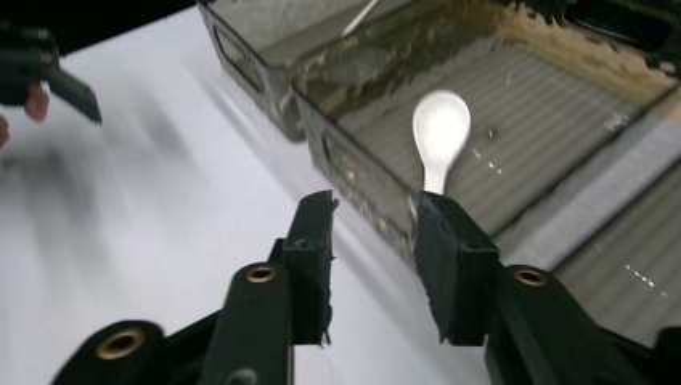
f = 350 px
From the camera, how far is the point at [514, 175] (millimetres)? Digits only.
254
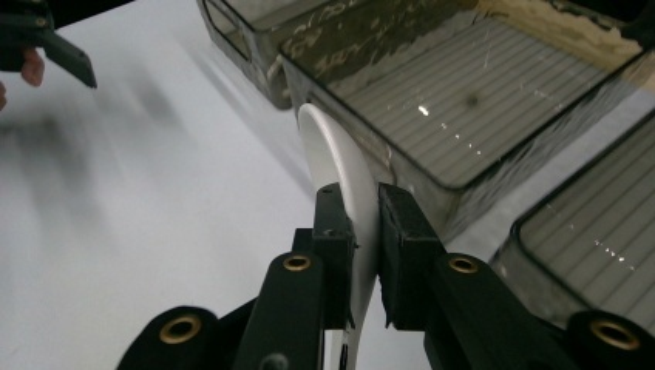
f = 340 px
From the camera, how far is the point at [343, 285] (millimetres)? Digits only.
74
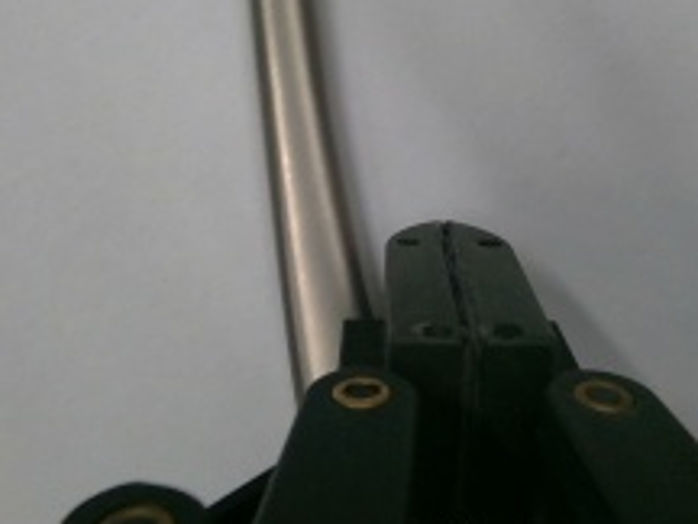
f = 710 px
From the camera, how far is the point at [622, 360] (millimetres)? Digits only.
108
